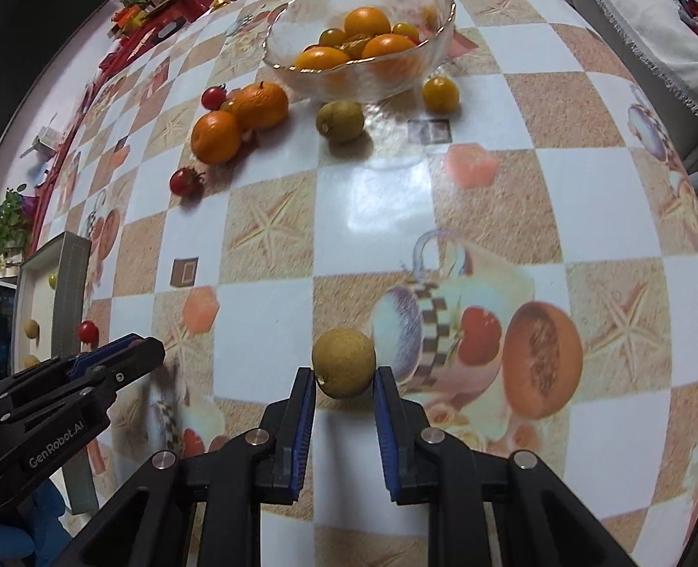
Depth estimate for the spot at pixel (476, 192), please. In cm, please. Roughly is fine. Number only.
14
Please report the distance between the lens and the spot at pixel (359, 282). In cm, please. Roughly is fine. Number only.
15
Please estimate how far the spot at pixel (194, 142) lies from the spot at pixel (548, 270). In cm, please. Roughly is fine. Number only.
22
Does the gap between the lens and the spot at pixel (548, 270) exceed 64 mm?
Yes
